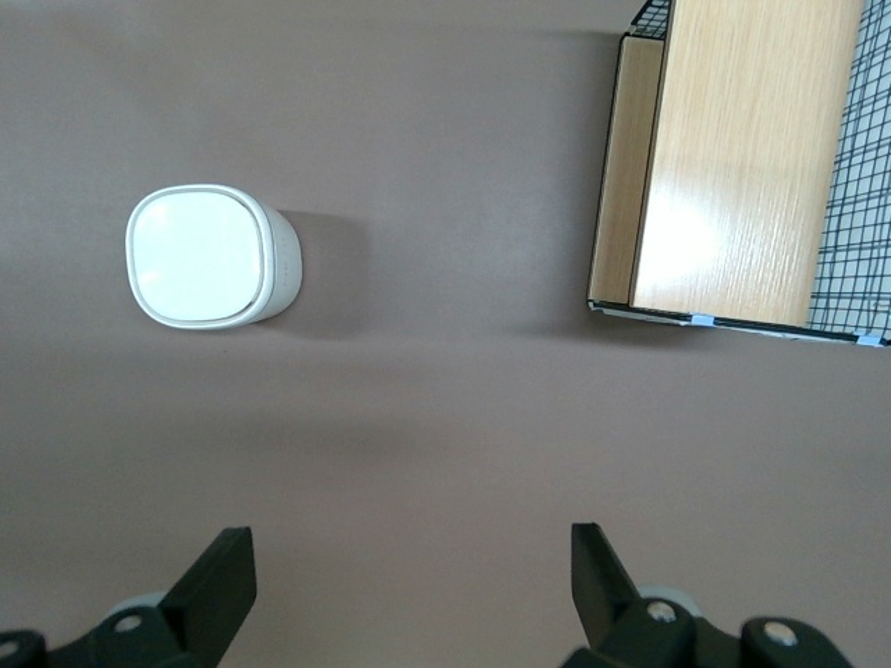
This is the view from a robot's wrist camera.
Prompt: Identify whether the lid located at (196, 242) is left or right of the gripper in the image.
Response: left

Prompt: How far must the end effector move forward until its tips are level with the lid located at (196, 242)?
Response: 0.340 metres

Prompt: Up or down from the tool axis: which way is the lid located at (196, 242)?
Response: up

